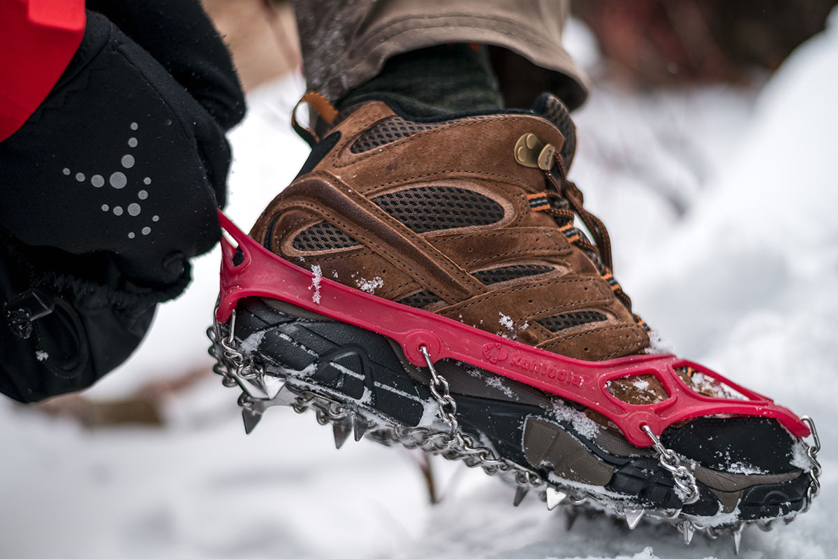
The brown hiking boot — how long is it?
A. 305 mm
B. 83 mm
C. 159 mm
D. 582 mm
A
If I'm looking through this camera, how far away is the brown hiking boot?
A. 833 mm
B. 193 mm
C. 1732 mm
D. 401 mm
D
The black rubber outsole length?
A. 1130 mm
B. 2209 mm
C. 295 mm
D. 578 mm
C
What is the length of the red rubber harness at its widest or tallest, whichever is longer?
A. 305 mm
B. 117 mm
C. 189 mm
A
